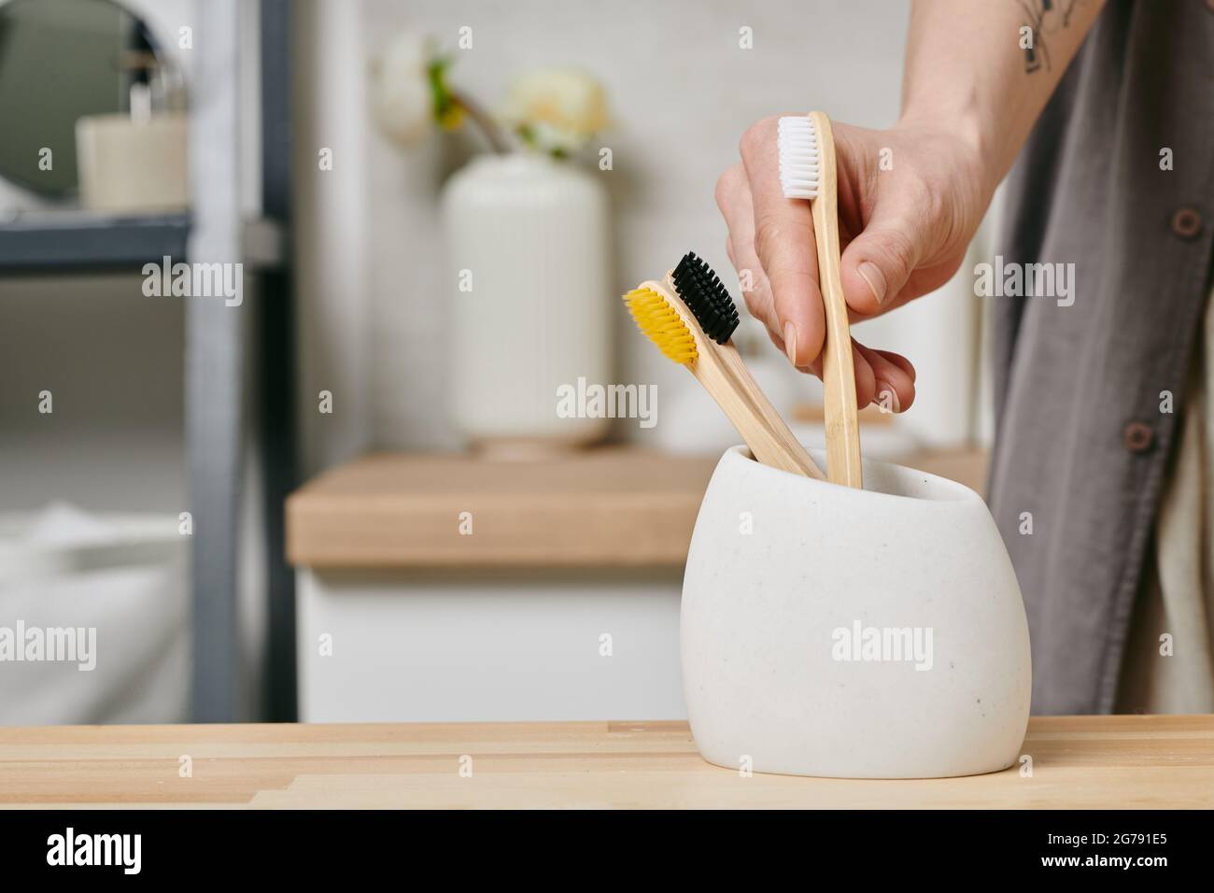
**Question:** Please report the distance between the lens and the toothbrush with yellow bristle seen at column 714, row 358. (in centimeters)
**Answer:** 61.4cm.

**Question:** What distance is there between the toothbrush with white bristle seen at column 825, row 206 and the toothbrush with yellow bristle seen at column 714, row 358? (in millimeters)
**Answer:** 66mm.

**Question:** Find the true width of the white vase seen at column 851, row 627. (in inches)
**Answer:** 4.7in.

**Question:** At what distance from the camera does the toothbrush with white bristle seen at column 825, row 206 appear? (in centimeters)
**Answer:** 62.4cm.

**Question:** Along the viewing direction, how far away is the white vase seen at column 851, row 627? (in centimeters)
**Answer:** 58.0cm.

